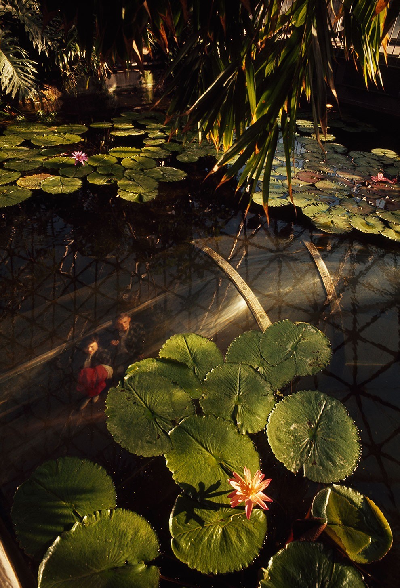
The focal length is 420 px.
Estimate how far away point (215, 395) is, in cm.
153.3
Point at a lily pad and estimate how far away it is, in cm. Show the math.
Position in the image: (58, 500)
Opposite edges: (17, 532), (102, 467)
Apparent span = sqrt((102 - 17)^2 + (532 - 467)^2) = 107 px
True span: about 31.1 cm
Distance from the camera = focal length * true span / apparent span = 420 * 31.1 / 107 = 122.1 cm
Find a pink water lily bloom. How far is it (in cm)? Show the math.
Position in the image: (249, 490)
Opposite edges: (235, 471), (264, 509)
Apparent span = sqrt((264 - 235)^2 + (509 - 471)^2) = 48 px
True span: about 13.5 cm
Distance from the camera = focal length * true span / apparent span = 420 * 13.5 / 48 = 118.1 cm
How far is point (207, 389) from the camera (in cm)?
155.1
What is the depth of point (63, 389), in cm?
163.1
